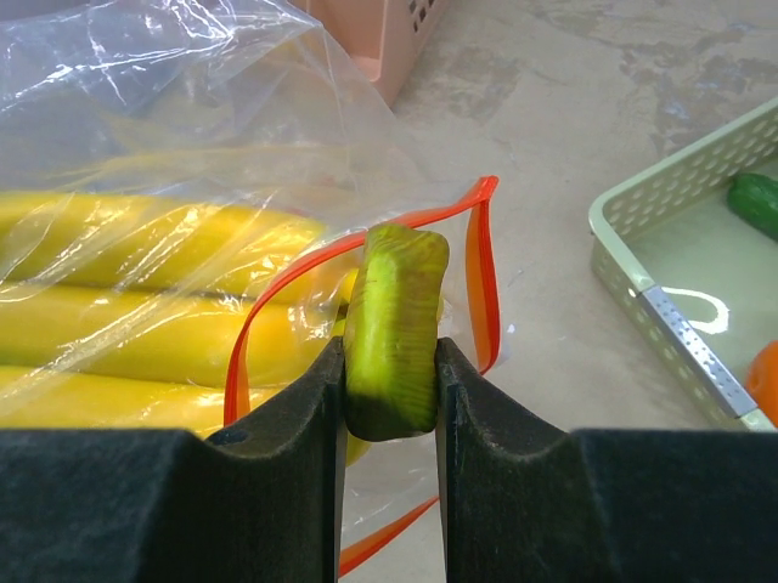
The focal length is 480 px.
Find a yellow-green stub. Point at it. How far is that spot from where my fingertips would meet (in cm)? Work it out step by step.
Where the fingertips would meet: at (393, 348), depth ≈ 15.0 cm
Yellow-green stub: at (390, 339), depth ≈ 11.1 cm
Forward = object depth − fingertip depth = 11.1 − 15.0 = -3.9 cm
Right of the fingertips ≈ 0.0 cm
Down from the fingertips ≈ -0.6 cm
Straight-line distance = √(forward² + right² + down²) = √((-3.9)² + 0.0² + (-0.6)²) = 3.9 cm
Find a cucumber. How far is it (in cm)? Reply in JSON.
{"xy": [751, 197], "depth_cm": 33.1}
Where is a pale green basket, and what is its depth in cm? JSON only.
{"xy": [674, 191], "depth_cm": 32.4}
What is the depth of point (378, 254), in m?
0.118
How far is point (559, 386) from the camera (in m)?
0.342
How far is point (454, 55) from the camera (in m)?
0.474
